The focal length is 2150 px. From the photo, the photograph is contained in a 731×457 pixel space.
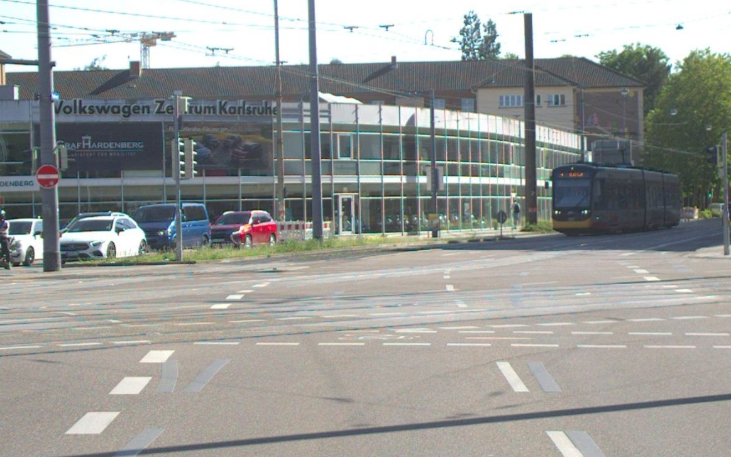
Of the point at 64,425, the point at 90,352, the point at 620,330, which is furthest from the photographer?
the point at 620,330

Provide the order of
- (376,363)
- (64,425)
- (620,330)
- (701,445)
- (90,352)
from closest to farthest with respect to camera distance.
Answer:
(701,445) < (64,425) < (376,363) < (90,352) < (620,330)

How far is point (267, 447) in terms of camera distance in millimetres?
14456

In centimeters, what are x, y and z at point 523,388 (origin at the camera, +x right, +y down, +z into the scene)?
(137, 138, 1866)

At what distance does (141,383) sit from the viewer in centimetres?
1891

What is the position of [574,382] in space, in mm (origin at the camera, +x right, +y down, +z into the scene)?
(1838, 1349, 18982)

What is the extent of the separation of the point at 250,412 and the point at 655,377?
15.0 feet

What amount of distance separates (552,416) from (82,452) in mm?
3966

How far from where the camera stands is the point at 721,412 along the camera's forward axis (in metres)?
16.7

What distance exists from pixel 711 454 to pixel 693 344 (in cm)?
918

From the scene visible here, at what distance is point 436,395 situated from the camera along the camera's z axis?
17899mm

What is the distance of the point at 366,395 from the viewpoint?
17.9 meters

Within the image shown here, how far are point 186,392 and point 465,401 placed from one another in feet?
8.06

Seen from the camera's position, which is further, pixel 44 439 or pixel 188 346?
pixel 188 346

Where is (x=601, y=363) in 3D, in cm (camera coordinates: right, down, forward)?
(232, 132, 2125)

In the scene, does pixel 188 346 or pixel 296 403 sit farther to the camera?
pixel 188 346

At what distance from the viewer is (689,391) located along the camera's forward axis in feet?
60.1

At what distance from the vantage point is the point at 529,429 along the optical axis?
50.7 feet

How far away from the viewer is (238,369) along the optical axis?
66.2ft

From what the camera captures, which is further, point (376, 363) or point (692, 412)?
point (376, 363)

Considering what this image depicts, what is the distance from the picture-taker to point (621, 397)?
17836 millimetres

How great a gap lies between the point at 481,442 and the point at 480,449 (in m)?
0.36

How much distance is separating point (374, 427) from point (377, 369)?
15.1ft
